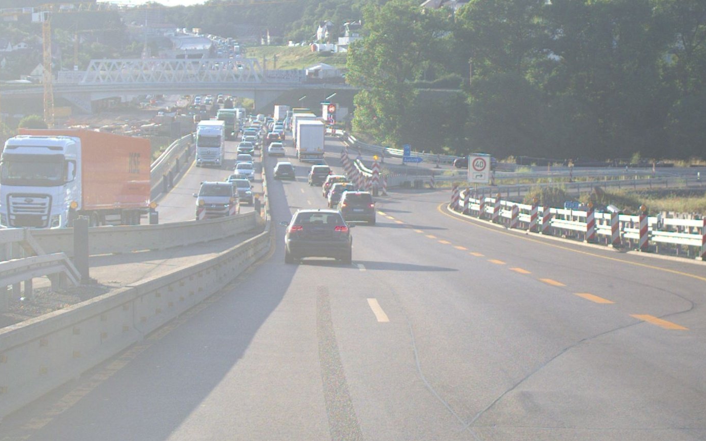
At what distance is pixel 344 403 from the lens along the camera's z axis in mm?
14109

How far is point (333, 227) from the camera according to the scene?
4413 centimetres

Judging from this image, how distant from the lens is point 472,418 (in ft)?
43.5

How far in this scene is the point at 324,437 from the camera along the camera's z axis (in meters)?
12.0

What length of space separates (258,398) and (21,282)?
8798 mm

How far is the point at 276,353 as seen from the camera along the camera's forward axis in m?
18.5

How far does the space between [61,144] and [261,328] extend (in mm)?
44214

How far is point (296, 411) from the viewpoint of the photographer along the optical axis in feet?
44.5

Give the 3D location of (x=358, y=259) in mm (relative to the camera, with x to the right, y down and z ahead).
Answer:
(145, 967, 44184)

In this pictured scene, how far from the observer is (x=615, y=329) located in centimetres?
2307

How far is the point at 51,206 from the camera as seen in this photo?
64747 mm

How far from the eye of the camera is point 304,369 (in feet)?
55.9

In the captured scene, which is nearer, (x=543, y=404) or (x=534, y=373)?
(x=543, y=404)

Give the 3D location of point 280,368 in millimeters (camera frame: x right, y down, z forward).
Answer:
(-701, 1419, 16904)

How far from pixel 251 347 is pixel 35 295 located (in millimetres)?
8123

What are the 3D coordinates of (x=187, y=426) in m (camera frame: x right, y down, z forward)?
(-1.19, 1.47, 12.58)

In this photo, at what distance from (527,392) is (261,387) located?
7.55 ft

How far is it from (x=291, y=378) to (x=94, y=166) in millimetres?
50201

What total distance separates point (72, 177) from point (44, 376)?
52324 millimetres
